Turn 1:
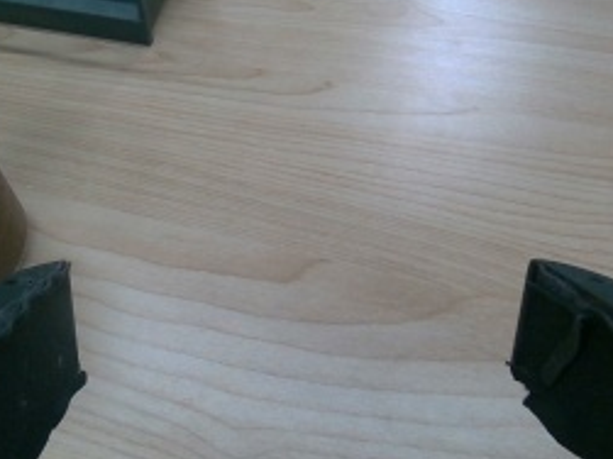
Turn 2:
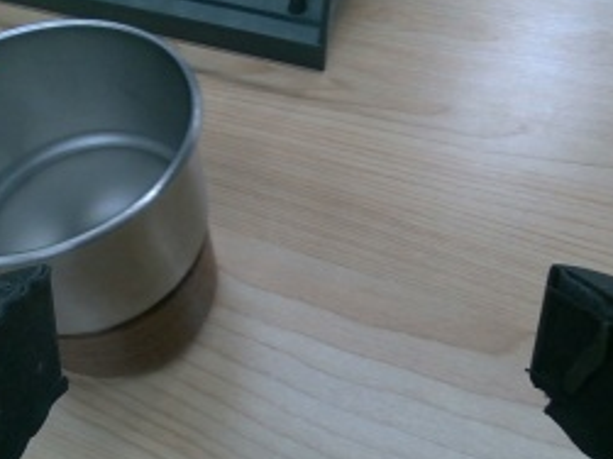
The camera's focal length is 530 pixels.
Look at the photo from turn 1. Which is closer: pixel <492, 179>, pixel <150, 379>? pixel <150, 379>
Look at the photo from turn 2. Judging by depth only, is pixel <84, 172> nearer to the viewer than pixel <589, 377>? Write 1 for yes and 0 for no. 0
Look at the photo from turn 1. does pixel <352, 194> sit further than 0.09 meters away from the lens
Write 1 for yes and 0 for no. 1
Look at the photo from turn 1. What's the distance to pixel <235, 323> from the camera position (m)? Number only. 0.18
